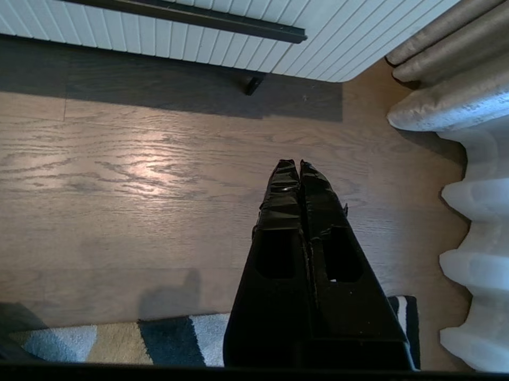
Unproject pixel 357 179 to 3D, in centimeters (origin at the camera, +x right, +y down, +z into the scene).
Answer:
(23.2, -2.6, 75.9)

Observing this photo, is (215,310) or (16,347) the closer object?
(16,347)

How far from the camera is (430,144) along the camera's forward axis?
83.2 centimetres

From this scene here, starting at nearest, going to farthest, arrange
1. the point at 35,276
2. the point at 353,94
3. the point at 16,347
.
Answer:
the point at 16,347, the point at 35,276, the point at 353,94

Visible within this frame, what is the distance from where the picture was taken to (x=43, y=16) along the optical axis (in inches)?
17.34

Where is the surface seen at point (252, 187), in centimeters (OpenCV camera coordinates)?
(-0.4, -0.6, 68.6)

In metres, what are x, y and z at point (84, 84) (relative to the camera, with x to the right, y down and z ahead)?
(-0.306, -0.191, 0.618)

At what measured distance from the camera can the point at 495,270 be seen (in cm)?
69.6

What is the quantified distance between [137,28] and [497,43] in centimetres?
61.6

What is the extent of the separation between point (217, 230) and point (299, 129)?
0.911 ft

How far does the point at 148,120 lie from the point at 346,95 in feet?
1.428

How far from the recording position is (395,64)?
0.814m

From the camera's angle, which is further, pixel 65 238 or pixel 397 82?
pixel 397 82

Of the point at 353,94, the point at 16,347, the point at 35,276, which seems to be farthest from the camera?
the point at 353,94

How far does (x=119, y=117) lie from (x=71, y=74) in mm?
109

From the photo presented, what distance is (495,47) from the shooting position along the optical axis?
23.73 inches

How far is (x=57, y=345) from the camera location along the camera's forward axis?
0.562 meters

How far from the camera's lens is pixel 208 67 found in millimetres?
684

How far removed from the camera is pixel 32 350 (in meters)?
0.552

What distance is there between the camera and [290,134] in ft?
2.364

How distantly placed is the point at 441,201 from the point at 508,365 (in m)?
0.370

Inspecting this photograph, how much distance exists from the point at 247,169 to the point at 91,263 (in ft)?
1.083
